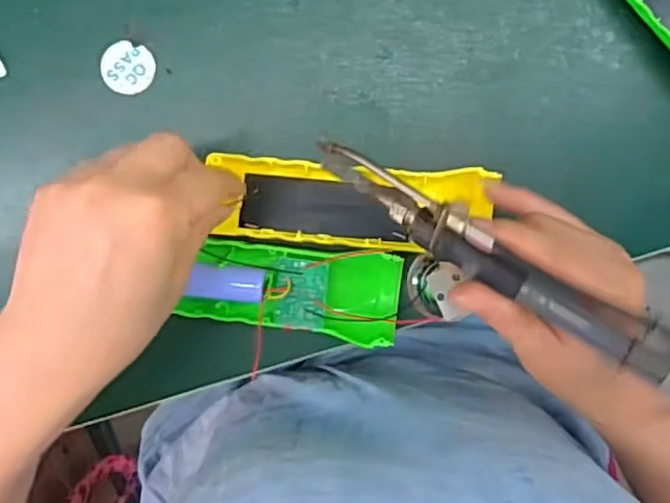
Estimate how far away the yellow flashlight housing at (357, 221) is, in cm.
32.7
